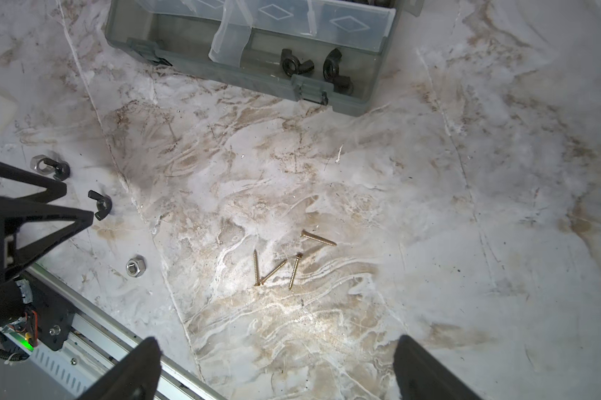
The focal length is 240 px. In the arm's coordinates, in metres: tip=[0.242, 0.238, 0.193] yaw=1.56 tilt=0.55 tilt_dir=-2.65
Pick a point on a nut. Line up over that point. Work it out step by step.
Nut: at (136, 263)
Going straight down, the gripper lands at: (321, 261)
Gap right in the image ≈ -0.238 m
Gap up in the image ≈ -0.012 m
Image right, in the arm's axes = (cos(yaw), sin(yaw)) = (cos(1.56), sin(1.56)) = (0.011, 1.000)
Image up, in the arm's axes = (-sin(yaw), cos(yaw)) = (-1.000, 0.011)
Move = gap right * image right + gap up * image up = -0.238 * (0.011, 1.000) + (-0.012) * (-1.000, 0.011) = (0.009, -0.238) m
Goal = tip + move = (0.242, 0.238) + (0.009, -0.238) = (0.251, 0.000) m
Distance to move = sqrt(0.009^2 + (-0.238)^2) = 0.238 m
Lined up before the move (within 0.02 m)? 0.238 >= 0.02, so no
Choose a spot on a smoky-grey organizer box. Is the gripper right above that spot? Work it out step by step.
Smoky-grey organizer box: at (169, 40)
Going straight down, the gripper lands at: (321, 261)
Gap right in the image ≈ -0.185 m
Gap up in the image ≈ 0.254 m
Image right, in the arm's axes = (cos(yaw), sin(yaw)) = (cos(1.56), sin(1.56)) = (0.011, 1.000)
Image up, in the arm's axes = (-sin(yaw), cos(yaw)) = (-1.000, 0.011)
Move = gap right * image right + gap up * image up = -0.185 * (0.011, 1.000) + 0.254 * (-1.000, 0.011) = (-0.256, -0.182) m
Goal = tip + move = (0.242, 0.238) + (-0.256, -0.182) = (-0.014, 0.056) m
Distance to move = sqrt((-0.256)^2 + (-0.182)^2) = 0.314 m
Lined up (within 0.02 m)? 0.314 >= 0.02, so no
